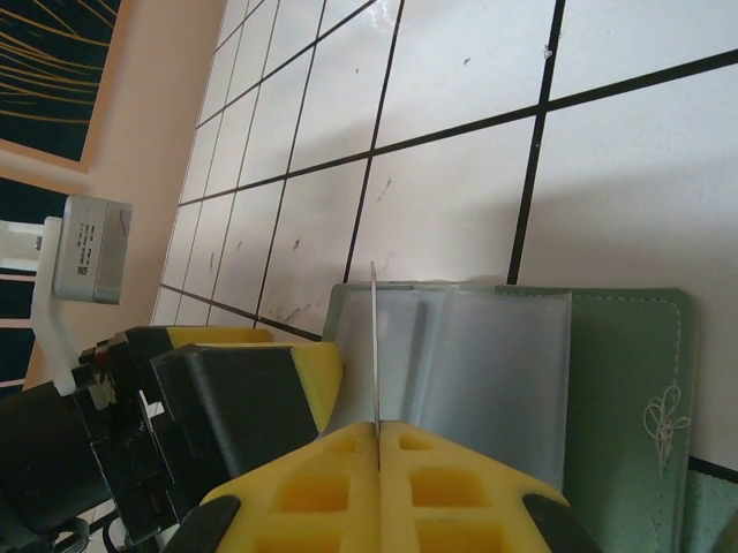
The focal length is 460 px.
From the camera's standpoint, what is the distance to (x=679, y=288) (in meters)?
0.11

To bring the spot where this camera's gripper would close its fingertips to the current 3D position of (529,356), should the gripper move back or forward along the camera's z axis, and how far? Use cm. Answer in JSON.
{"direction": "forward", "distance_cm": 3.1}

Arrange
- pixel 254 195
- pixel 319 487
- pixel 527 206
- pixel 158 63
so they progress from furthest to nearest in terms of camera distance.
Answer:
pixel 158 63
pixel 254 195
pixel 527 206
pixel 319 487

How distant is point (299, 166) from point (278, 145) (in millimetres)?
48

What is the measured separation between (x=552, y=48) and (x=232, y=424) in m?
0.17

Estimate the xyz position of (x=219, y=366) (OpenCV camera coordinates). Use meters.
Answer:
(-0.051, 0.029, 0.155)

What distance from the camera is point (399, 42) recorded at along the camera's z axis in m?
0.24

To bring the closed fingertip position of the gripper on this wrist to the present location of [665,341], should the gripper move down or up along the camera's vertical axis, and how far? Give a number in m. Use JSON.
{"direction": "up", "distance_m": 0.019}

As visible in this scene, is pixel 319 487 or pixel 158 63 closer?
pixel 319 487

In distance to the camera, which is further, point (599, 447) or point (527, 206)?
point (527, 206)

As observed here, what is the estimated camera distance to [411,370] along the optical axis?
0.17m

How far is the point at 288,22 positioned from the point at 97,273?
29.6cm

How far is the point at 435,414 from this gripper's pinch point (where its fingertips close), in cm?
5.7

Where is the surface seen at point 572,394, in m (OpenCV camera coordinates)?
(0.057, 0.032, 0.126)

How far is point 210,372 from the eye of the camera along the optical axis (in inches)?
6.03

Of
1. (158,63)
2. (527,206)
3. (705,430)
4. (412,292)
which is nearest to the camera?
(705,430)

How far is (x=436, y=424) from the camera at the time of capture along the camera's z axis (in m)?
0.14

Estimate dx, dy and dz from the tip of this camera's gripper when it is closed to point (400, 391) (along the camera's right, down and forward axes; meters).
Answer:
(0.010, 0.007, 0.078)

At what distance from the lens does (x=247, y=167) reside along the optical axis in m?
0.39

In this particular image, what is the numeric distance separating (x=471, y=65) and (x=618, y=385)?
0.14m

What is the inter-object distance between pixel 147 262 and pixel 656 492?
618 millimetres

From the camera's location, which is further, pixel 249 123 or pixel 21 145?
pixel 21 145

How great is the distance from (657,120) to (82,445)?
0.22 metres

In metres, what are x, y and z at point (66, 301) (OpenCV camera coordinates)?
(-0.122, 0.008, 0.182)

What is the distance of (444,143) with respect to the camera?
0.19m

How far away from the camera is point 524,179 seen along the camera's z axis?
156 millimetres

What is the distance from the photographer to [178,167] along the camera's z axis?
2.018 ft
